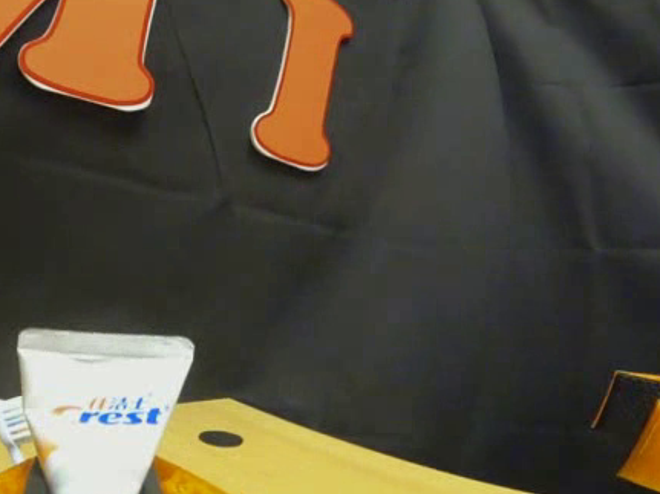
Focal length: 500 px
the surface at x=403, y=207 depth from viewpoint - 70.9 centimetres.
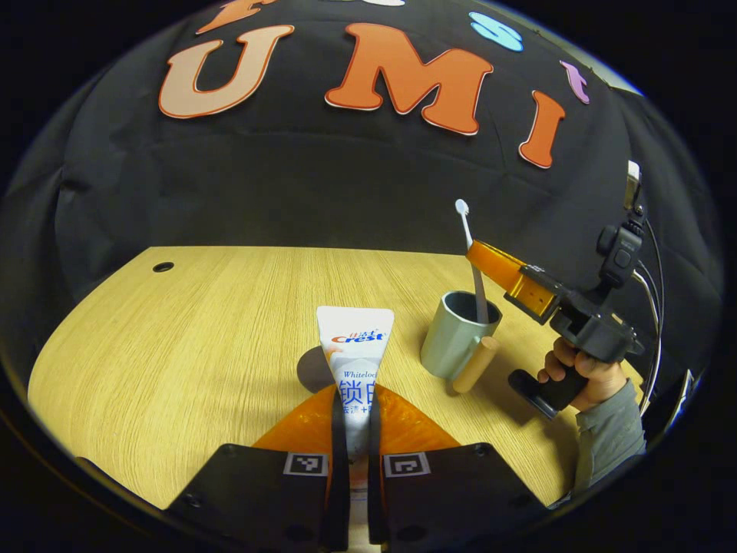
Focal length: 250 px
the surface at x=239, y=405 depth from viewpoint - 23.7 centimetres.
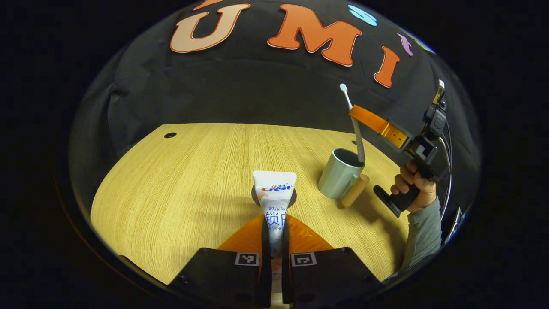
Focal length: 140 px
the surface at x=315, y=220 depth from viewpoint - 24.9 centimetres.
